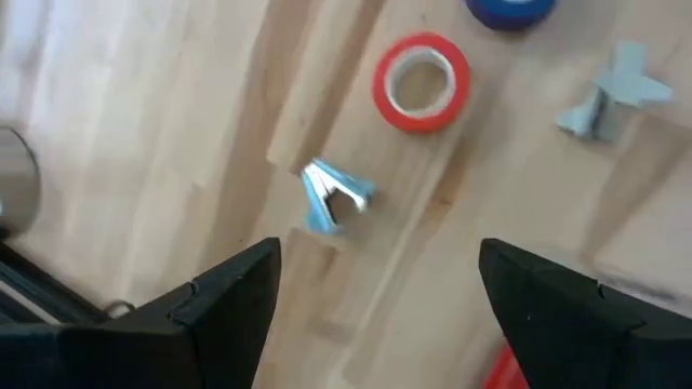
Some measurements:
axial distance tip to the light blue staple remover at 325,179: 16 cm.
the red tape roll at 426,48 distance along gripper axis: 15 cm.
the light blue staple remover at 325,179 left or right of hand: Left.
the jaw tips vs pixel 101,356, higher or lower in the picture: Higher.
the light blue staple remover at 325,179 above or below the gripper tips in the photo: Above.
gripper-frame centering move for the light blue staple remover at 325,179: 3 cm to the left; 2 cm down.
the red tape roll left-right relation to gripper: Right.
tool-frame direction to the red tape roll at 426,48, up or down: Up.
